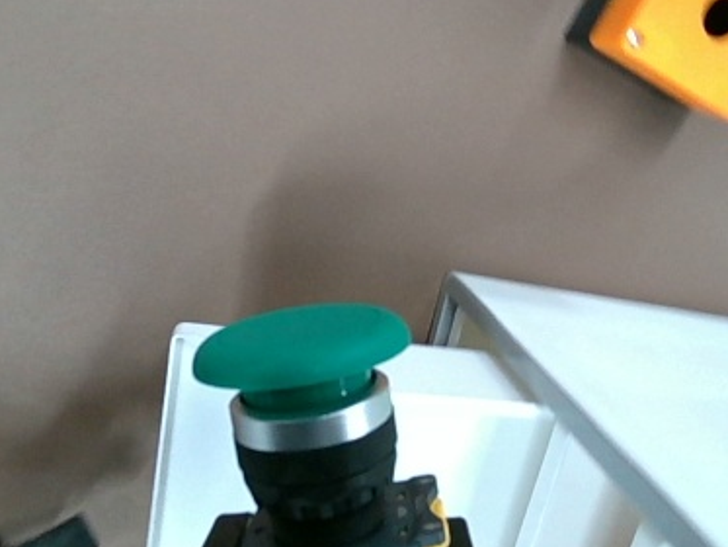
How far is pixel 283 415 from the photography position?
12.6 cm

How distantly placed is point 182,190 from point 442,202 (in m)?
0.137

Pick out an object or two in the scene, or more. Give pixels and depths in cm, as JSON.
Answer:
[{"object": "orange cube", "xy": [699, 6], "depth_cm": 33.5}]

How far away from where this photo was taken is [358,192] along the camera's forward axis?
1.324ft

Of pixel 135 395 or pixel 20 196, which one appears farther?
pixel 135 395

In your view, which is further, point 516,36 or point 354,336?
point 516,36

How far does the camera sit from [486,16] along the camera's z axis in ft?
1.255

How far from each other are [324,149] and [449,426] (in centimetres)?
16.5

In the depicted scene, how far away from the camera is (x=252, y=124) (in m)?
0.382

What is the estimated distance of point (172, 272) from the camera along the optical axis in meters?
0.401

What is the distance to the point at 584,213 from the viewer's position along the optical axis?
16.95 inches

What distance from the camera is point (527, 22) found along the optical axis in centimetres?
38.7

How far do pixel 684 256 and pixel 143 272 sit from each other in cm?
31.5

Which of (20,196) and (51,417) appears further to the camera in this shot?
(51,417)

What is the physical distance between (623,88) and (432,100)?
0.108 meters

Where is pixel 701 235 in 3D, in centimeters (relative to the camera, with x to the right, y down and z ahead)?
(20.5, -2.3, 45.0)

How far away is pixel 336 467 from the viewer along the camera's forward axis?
0.127 metres

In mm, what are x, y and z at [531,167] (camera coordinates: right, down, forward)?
(93, -59, 415)
